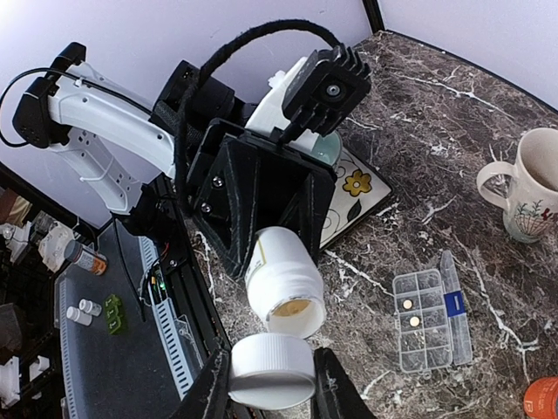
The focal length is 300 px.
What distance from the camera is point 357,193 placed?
1.509 ft

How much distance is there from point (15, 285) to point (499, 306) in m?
3.50

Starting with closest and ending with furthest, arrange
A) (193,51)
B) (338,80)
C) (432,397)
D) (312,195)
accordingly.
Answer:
(338,80), (312,195), (432,397), (193,51)

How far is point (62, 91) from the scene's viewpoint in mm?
253

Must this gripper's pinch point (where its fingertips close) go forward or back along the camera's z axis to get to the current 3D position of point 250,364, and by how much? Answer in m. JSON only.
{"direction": "back", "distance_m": 0.019}

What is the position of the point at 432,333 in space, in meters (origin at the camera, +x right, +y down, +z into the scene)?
(0.203, 0.153, 0.315)

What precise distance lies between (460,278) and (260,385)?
36.3 centimetres

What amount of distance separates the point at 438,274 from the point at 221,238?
12.28 inches

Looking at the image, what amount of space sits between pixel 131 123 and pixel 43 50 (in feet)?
1.40

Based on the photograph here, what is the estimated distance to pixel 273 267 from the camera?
0.401 ft

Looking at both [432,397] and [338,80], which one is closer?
[338,80]

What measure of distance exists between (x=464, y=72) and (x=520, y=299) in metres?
0.46

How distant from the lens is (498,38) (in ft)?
1.32

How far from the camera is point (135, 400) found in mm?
438

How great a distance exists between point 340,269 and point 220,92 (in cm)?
29.4

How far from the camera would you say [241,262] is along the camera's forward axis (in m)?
0.14

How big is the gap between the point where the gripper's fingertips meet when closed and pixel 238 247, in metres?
0.06

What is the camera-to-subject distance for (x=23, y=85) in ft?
1.47

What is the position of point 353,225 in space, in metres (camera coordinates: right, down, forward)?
(0.120, 0.023, 0.425)

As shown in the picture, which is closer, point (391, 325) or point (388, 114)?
point (391, 325)

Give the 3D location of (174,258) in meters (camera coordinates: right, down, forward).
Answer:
(-0.190, 0.096, 0.565)

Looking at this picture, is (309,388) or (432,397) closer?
(309,388)

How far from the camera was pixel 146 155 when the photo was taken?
31.0 centimetres

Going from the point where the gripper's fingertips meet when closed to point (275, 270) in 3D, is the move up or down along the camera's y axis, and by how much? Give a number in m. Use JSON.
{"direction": "up", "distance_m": 0.027}

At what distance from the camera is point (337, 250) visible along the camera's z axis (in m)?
0.44

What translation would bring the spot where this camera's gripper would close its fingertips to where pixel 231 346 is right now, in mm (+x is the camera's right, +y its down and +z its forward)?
(-61, 158, 333)

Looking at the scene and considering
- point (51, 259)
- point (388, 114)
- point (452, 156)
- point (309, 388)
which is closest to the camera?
point (309, 388)
